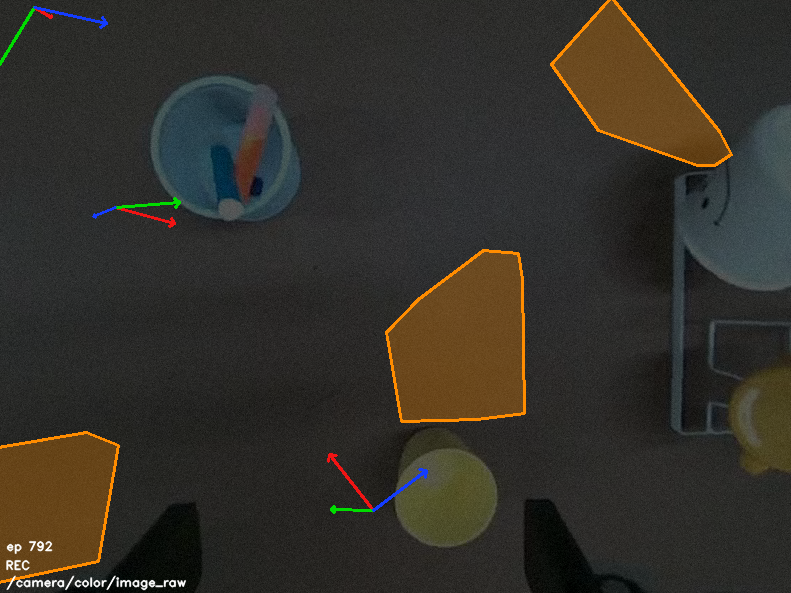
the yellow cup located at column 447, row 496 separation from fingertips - 28.6 cm.
